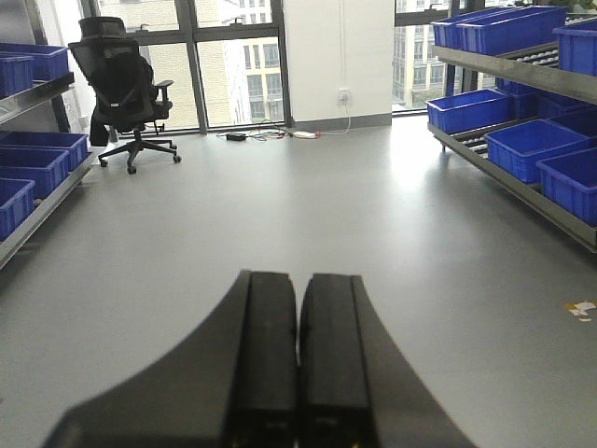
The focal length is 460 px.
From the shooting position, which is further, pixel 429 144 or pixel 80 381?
pixel 429 144

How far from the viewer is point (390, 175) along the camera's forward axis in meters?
2.924

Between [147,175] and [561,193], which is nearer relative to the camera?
[561,193]

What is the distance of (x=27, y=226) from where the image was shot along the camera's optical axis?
6.959 ft

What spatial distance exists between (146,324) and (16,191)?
1.001 metres

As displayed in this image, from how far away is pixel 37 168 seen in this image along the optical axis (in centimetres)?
235.5

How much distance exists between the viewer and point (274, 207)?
2.591m

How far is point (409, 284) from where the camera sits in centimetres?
180.9

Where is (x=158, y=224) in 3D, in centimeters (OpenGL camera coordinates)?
(-70.5, -11.8, -249.9)

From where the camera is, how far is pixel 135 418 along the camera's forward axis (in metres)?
0.063

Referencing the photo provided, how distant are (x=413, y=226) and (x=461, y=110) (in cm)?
104.1

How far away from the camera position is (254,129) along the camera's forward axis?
412.8 centimetres

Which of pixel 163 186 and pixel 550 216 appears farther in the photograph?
pixel 163 186

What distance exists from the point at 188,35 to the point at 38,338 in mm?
2935

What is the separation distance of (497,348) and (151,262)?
1449mm

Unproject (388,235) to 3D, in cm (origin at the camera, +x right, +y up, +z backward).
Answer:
(47.0, -15.6, -218.5)

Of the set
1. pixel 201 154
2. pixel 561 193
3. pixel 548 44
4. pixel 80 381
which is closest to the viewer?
pixel 80 381

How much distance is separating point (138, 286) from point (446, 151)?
2.278 m

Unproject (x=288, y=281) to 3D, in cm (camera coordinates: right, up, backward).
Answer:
(0.0, -1.9, -11.0)

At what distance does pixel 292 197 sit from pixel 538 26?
5.027ft

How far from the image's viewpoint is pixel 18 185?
7.085 feet

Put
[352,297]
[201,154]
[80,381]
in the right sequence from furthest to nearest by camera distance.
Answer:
[201,154] > [80,381] > [352,297]

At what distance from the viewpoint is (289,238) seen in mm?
2240
